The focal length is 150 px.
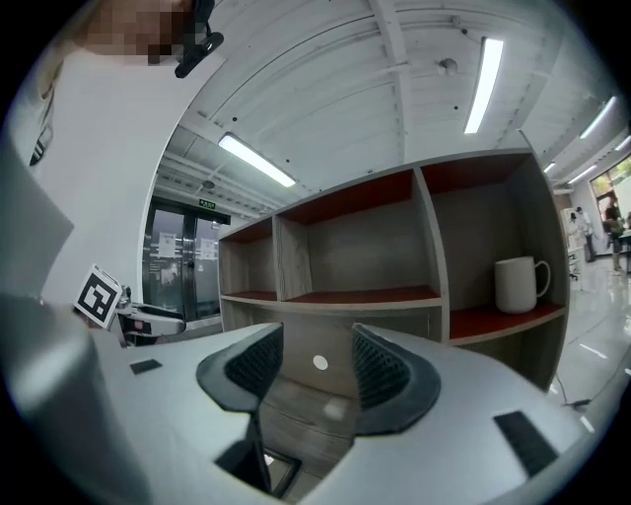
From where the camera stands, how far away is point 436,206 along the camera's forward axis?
0.281 m

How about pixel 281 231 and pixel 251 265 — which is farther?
pixel 251 265

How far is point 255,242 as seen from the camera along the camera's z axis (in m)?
0.573

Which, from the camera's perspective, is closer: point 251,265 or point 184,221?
point 251,265

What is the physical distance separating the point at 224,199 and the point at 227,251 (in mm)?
3300

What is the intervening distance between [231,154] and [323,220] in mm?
2228

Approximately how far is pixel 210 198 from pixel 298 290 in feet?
11.323

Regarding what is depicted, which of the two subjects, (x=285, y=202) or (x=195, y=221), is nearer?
(x=195, y=221)

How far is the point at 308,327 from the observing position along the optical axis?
430 mm

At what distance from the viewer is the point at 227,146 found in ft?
3.970

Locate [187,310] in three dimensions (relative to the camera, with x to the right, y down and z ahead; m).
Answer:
(-2.635, 1.194, 2.328)

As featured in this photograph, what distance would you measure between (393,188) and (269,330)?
0.309 m

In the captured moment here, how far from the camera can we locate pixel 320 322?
1.344 ft

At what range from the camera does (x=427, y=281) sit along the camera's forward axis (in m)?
0.279

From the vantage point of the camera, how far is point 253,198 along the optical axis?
292.0 cm

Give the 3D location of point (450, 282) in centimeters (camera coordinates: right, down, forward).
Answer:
(28.8, 6.8, 25.7)

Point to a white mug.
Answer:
(520, 283)

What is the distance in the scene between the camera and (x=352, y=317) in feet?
1.198
